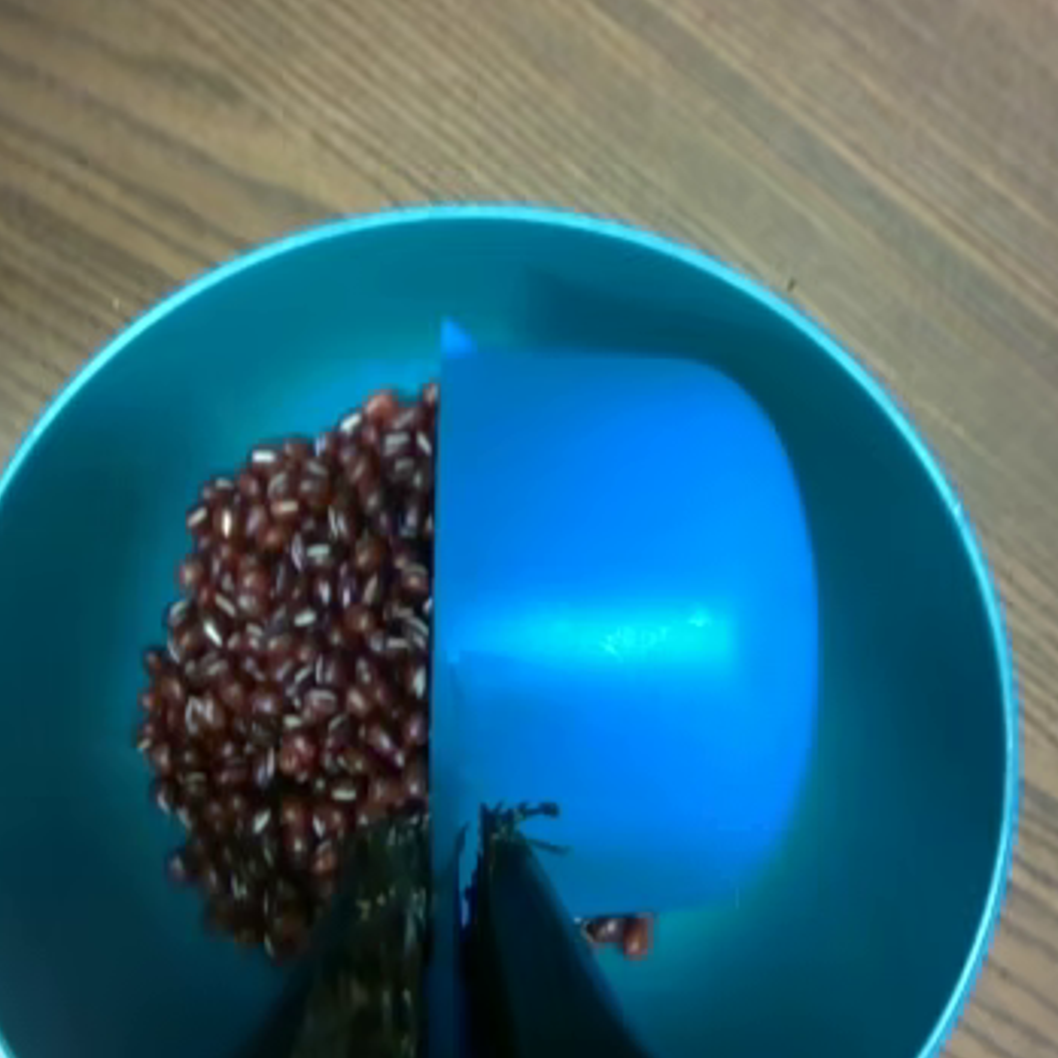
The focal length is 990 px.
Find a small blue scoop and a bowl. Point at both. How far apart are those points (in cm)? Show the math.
Small blue scoop: at (621, 709), depth ≈ 11.4 cm
Bowl: at (813, 971), depth ≈ 17.7 cm
Difference in the image plane ≈ 7.5 cm
Depth difference = 17.7 − 11.4 = 6.3 cm
Total distance = √(difference in the image plane² + depth difference²) = √(7.5² + 6.3²) = 9.8 cm
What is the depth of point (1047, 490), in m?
0.269
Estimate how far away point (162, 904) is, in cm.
18.7
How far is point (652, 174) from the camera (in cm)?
26.6
